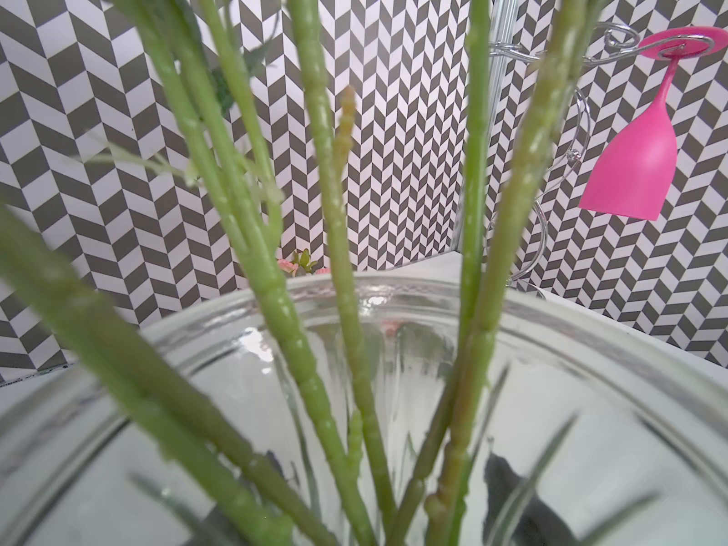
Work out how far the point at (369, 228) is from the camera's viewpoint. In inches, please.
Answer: Roughly 23.9 in.
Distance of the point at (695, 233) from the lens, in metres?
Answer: Roughly 0.509 m.
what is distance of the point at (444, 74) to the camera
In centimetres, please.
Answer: Roughly 59.4 cm.
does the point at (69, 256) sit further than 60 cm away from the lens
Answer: Nope.
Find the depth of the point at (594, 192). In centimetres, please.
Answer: Roughly 42.5 cm.
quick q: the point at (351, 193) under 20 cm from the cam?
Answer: Nope.
